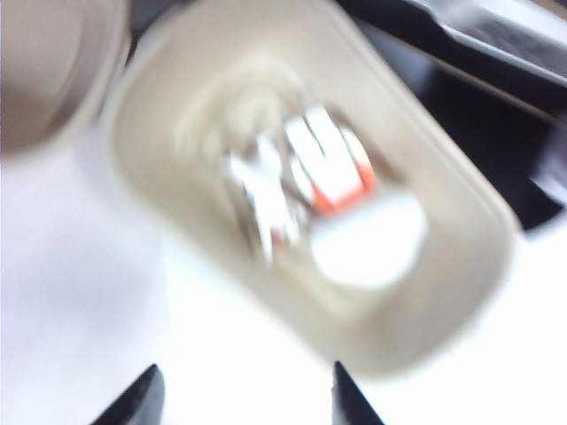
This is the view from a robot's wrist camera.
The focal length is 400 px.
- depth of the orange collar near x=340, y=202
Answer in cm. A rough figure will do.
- 20 centimetres
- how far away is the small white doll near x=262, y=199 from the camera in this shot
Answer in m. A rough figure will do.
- 0.19 metres
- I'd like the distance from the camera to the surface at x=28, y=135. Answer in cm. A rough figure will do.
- 19 centimetres
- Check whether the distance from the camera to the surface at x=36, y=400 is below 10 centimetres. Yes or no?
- no
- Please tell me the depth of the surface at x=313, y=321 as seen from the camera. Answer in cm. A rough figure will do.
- 20 centimetres
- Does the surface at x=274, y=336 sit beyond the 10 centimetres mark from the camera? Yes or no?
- yes
